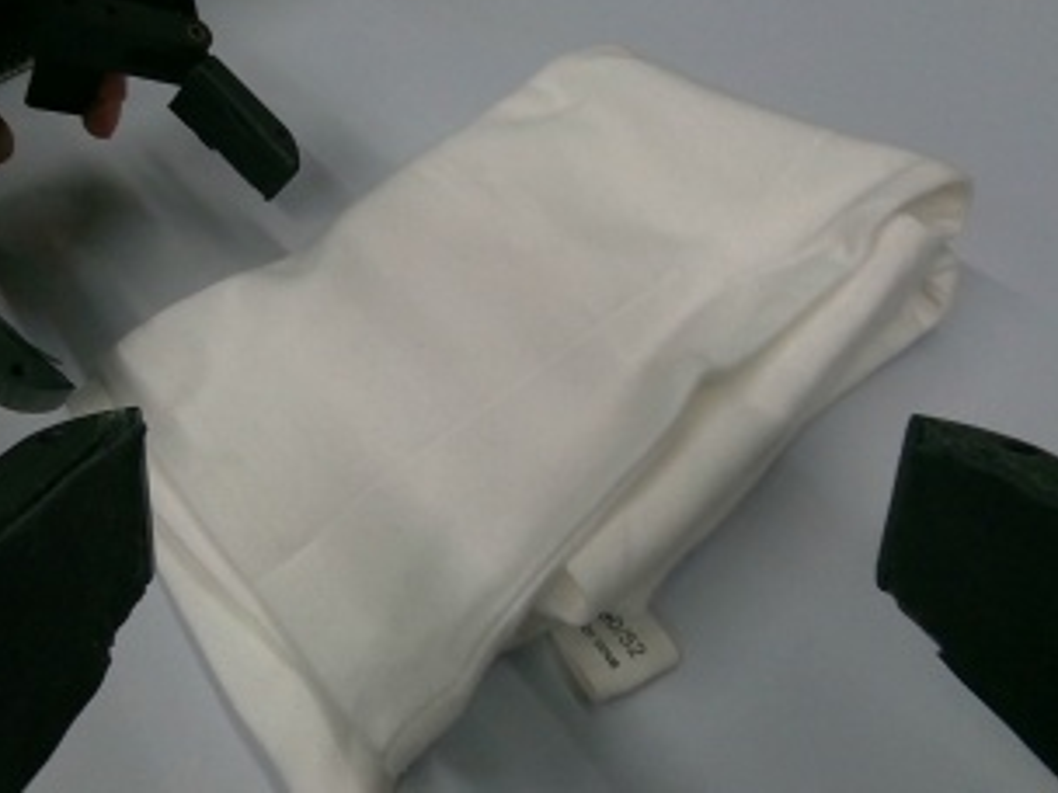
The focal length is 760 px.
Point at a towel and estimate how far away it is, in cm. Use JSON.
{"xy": [520, 377], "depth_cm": 18.4}
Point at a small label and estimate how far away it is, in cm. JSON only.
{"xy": [614, 641], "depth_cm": 16.5}
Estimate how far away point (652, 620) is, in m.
0.17
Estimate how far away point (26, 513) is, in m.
0.07
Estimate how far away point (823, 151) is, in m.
0.20
